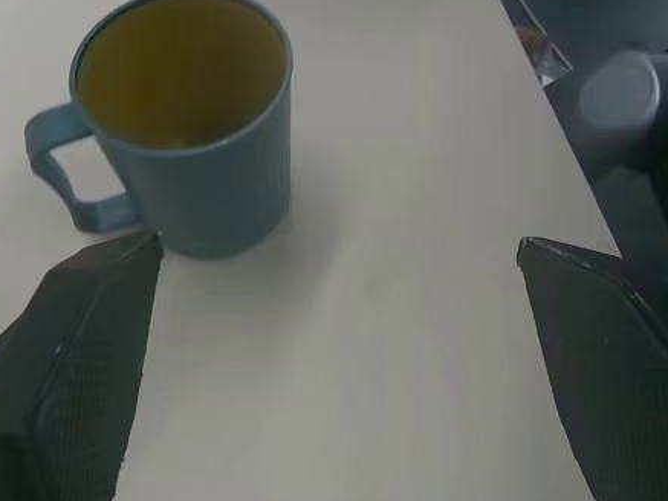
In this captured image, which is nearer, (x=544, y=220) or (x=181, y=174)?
(x=181, y=174)

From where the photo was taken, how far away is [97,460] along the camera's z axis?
72mm

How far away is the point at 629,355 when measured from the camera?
7.4cm

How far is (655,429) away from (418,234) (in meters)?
0.21

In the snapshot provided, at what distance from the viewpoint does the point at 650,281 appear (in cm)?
7.7

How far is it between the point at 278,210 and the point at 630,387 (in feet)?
0.69

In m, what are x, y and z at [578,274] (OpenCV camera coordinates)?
(0.033, 0.003, 0.083)

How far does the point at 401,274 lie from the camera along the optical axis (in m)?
0.27

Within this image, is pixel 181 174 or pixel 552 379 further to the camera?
pixel 181 174

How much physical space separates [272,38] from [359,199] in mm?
95

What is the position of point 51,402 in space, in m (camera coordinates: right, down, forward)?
(-0.029, 0.015, 0.060)

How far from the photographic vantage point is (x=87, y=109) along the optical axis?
20.6cm

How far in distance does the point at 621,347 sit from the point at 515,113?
0.26m

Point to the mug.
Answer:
(179, 119)

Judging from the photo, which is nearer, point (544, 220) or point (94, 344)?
point (94, 344)

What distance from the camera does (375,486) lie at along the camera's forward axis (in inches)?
9.07

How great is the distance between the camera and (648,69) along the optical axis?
0.44 m

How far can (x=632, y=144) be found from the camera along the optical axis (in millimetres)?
464
